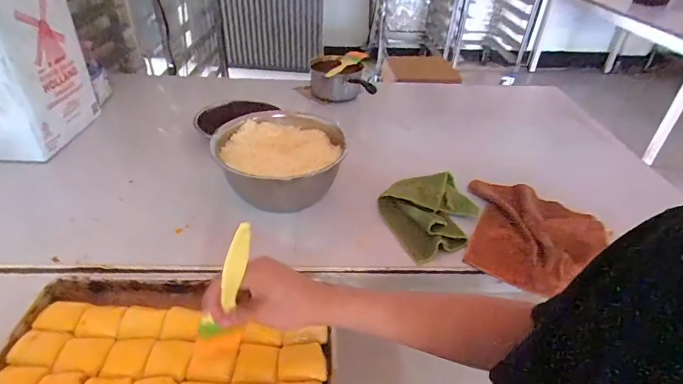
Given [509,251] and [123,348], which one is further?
[509,251]

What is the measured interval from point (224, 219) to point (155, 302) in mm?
188

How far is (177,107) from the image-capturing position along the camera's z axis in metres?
1.316

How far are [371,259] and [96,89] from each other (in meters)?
0.838

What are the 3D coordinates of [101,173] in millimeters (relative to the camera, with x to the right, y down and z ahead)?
(-643, -50, 1083)

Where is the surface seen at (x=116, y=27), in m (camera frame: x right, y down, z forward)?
(-0.924, -0.678, 1.662)

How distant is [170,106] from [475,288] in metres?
1.092

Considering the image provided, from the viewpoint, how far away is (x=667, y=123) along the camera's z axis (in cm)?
218.7

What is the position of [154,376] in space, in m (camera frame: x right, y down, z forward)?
(-0.217, 0.214, 0.469)

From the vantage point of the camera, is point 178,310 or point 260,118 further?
point 260,118

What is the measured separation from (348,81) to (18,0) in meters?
0.720

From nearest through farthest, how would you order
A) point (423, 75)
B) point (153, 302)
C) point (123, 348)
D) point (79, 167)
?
point (123, 348), point (153, 302), point (79, 167), point (423, 75)

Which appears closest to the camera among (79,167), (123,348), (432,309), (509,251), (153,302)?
(432,309)

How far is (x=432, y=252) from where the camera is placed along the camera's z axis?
67.5 cm

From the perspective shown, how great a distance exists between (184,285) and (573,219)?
662mm

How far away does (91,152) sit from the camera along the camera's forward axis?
3.532 ft

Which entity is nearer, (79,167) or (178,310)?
(178,310)

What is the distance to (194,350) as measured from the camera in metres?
0.494

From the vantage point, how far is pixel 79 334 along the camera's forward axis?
509mm

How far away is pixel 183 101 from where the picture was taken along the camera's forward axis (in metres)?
1.317

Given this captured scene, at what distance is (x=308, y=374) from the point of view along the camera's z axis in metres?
0.480

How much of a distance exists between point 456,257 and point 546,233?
0.176 m

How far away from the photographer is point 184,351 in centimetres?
49.3
